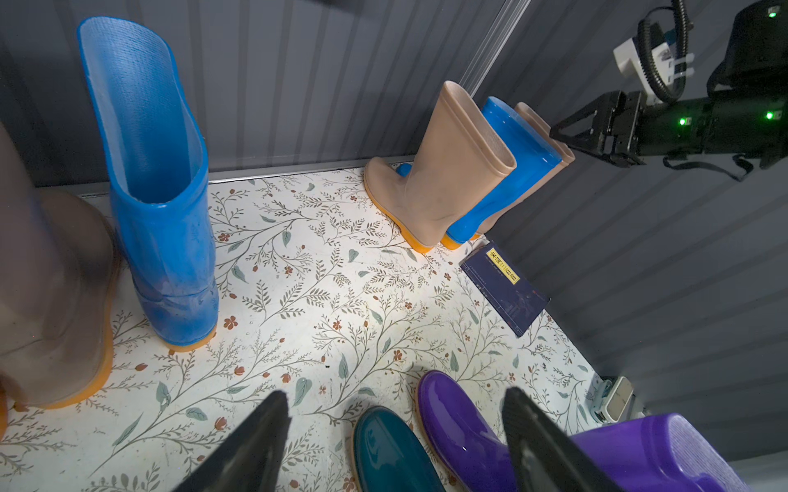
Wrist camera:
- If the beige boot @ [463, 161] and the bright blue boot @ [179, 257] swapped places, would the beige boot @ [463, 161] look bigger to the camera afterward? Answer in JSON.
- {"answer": "yes"}
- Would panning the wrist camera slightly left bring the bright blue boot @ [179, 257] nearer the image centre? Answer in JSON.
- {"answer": "yes"}
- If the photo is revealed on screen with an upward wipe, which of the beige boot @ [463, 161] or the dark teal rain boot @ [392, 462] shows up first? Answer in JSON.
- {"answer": "the dark teal rain boot"}
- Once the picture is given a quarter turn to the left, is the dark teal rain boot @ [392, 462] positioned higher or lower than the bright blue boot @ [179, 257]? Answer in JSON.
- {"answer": "higher"}
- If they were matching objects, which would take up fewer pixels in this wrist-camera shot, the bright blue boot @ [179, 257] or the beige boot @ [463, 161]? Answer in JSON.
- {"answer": "the beige boot"}
